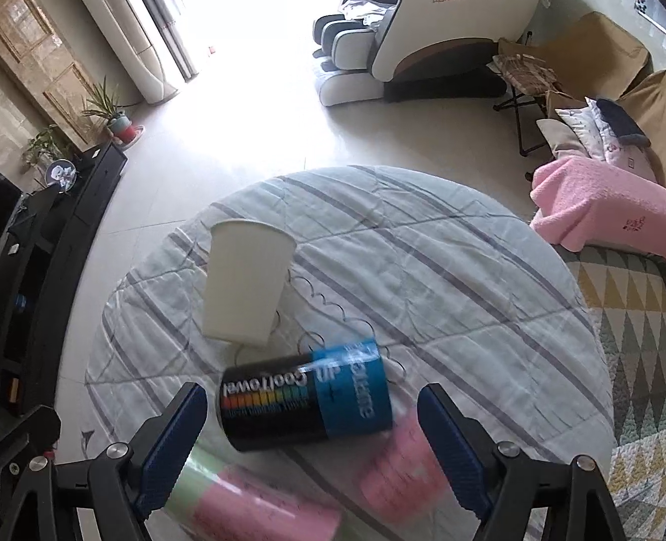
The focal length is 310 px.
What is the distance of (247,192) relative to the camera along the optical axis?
1.070 ft

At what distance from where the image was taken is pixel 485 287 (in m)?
0.248

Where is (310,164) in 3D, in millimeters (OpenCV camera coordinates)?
(-96, -476, 1328)

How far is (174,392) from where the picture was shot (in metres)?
0.233

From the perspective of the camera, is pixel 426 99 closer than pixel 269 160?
No

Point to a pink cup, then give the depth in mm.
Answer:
(398,473), 150 mm

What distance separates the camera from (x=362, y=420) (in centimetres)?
16.6

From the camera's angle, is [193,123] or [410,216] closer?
[410,216]

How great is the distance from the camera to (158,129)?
1.686 meters

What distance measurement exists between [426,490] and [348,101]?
169.7cm

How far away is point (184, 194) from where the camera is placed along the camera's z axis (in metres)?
1.346

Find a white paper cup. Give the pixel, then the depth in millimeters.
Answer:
(245, 283), 221 millimeters

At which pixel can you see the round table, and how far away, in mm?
(466, 288), 250 mm

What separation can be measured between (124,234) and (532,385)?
1647mm

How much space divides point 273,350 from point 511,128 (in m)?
1.752

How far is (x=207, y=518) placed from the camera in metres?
0.134

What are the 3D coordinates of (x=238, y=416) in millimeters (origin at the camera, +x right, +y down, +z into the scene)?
(-58, 89, 168)

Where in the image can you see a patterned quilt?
(642,363)

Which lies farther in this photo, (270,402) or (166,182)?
(166,182)

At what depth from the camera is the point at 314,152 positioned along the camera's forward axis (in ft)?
4.461

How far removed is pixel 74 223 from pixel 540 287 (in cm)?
177.7

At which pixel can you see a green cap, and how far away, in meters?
(251, 509), 0.141 meters
